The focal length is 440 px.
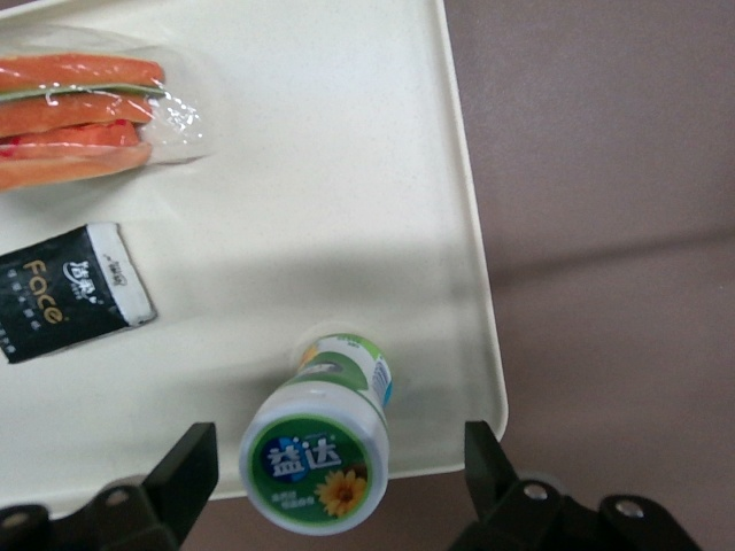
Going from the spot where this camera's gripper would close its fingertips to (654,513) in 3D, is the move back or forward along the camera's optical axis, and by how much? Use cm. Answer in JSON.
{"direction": "back", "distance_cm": 6.7}

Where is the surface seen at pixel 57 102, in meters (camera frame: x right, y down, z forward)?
(-0.126, -0.069, 0.175)

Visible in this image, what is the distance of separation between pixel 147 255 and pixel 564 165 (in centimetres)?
21.8

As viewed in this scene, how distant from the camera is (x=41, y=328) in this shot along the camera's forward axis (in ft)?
0.719

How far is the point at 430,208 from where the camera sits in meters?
0.218

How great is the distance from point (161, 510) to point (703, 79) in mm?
265

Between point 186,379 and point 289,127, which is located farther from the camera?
point 186,379

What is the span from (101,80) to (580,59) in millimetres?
212

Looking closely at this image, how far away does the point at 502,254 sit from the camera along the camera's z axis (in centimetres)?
22.1

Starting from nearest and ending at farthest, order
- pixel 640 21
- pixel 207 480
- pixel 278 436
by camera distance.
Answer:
pixel 207 480
pixel 278 436
pixel 640 21

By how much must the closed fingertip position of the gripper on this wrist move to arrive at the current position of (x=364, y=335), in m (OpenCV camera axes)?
(0.006, -0.022, 0.078)

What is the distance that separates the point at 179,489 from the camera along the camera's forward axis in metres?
0.113

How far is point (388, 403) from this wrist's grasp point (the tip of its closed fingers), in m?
0.087

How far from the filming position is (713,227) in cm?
21.0

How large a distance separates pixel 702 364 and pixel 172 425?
0.941 feet

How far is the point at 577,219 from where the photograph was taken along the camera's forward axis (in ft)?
0.704

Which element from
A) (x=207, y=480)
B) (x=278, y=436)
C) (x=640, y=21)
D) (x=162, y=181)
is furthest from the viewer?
(x=162, y=181)

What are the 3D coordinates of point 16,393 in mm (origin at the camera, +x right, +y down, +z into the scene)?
(-211, 69, 259)

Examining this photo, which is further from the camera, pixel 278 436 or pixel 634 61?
pixel 634 61

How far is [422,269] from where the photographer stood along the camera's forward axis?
22.4 centimetres

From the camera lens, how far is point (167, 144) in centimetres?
22.1

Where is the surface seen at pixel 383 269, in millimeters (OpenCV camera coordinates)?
(5, -4, 226)

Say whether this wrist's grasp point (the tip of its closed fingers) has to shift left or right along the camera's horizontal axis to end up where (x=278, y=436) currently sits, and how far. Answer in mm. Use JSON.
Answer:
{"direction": "left", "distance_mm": 23}

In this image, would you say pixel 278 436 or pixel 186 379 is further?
pixel 186 379

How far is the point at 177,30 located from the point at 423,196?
5.70 inches

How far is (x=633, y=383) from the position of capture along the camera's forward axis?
227mm

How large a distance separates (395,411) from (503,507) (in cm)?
15.0
